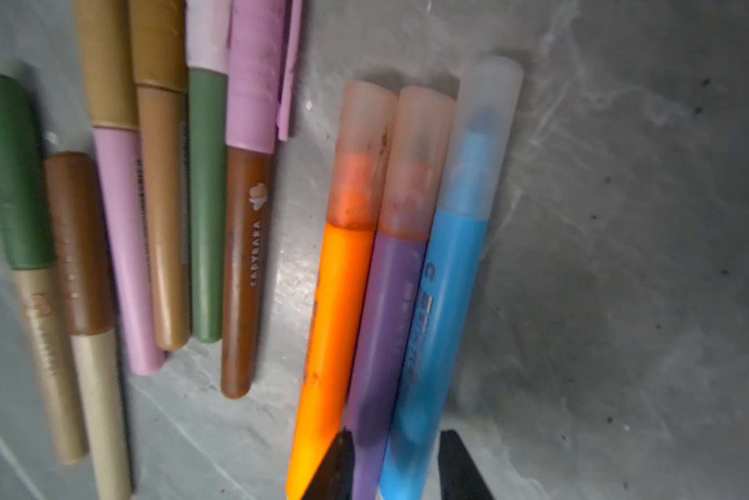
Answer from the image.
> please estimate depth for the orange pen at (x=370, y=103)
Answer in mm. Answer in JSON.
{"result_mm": 85}
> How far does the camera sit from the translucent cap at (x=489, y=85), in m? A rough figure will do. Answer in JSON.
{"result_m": 0.08}
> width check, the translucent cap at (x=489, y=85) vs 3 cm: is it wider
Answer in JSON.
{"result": false}
